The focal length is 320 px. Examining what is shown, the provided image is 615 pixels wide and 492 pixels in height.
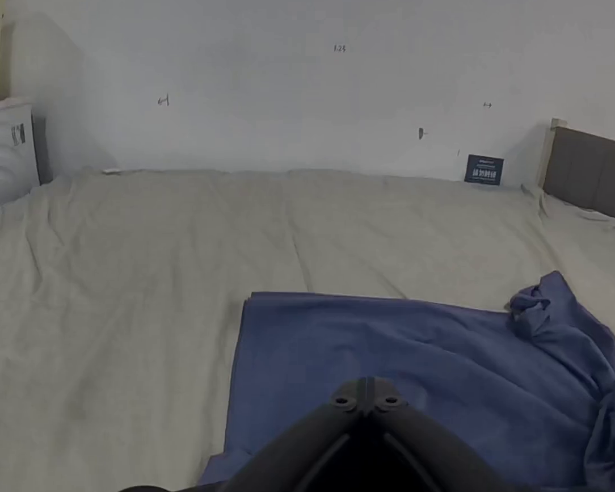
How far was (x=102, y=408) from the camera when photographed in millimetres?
265

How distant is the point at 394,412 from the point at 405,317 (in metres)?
0.35

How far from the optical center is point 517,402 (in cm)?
27.4

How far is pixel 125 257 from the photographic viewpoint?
1.711ft

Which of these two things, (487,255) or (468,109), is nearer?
(487,255)

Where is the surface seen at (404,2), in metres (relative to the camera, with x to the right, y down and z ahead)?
(0.310, -0.873, 0.902)

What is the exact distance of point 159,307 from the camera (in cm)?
41.4

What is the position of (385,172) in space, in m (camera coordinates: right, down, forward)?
(0.293, -0.283, 1.185)

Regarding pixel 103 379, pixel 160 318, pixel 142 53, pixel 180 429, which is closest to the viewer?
pixel 180 429

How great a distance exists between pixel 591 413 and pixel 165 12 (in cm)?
150.4

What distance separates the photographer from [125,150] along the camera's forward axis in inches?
44.88

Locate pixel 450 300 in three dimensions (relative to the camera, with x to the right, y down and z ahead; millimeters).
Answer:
(213, 84, 449)

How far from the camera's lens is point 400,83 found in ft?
3.41

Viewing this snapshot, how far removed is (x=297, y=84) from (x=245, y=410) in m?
1.05

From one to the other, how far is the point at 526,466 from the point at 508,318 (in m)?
0.24

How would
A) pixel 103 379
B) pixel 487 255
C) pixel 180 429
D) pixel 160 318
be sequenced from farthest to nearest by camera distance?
pixel 487 255 → pixel 160 318 → pixel 103 379 → pixel 180 429

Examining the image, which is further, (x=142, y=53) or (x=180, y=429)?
(x=142, y=53)

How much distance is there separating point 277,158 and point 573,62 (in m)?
1.38

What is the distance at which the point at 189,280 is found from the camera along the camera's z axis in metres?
0.47

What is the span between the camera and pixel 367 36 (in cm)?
96.6

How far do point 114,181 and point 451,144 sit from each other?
1.23 m

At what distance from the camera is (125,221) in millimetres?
658
